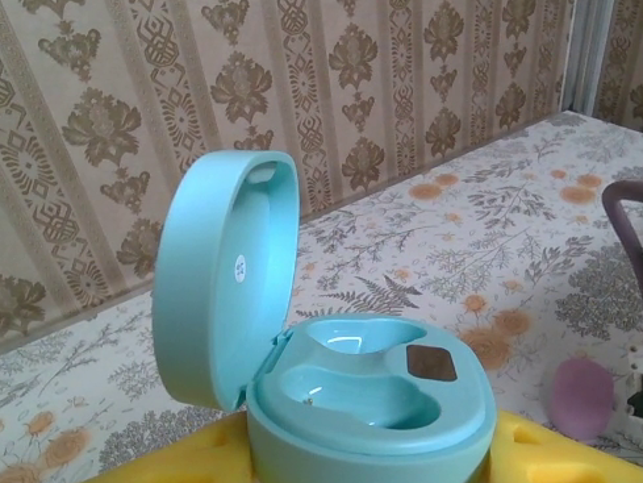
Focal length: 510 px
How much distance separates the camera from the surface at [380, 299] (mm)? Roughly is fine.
486 mm
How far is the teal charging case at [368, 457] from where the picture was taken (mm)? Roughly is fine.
64 mm
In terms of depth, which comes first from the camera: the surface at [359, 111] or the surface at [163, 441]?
the surface at [163, 441]
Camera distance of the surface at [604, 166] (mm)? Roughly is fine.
641 mm
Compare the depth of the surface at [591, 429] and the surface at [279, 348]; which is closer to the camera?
the surface at [279, 348]
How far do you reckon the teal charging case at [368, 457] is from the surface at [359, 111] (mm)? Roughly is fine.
604 mm
